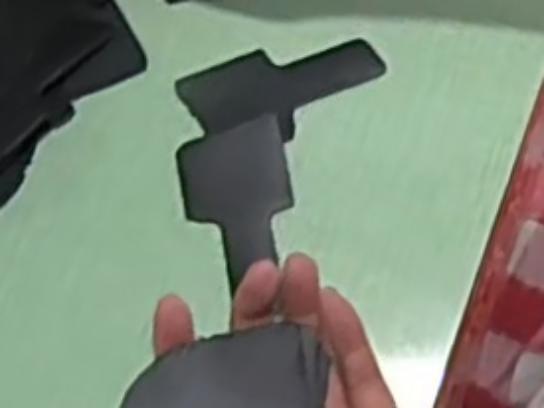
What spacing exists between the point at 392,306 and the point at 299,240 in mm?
46

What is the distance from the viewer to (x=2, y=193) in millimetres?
490

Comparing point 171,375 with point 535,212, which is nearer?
point 171,375

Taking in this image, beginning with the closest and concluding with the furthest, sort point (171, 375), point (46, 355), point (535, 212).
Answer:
1. point (171, 375)
2. point (46, 355)
3. point (535, 212)

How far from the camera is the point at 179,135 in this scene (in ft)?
1.614

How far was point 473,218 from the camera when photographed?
18.75 inches

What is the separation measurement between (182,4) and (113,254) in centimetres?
11.8

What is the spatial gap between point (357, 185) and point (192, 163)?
0.070 m

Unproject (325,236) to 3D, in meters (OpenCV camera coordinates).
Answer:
(0.022, 0.013, 0.474)

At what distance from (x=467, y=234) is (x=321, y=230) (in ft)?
0.199

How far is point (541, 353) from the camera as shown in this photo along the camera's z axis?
50.8 cm

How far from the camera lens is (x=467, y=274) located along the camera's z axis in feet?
1.545

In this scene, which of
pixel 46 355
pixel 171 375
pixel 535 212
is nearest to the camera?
pixel 171 375

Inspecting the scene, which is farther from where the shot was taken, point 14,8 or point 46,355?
point 14,8

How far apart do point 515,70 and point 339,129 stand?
0.082 m

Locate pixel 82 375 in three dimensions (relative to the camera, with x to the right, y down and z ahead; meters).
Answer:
(-0.074, 0.067, 0.463)

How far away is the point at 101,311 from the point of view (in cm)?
47.1

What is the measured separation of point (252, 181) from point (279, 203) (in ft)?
0.050

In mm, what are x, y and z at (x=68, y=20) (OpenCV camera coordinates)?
(-90, -81, 514)

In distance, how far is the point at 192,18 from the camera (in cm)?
51.3

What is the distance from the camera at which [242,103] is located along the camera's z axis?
1.630 feet

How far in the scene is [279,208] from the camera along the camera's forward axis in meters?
0.480
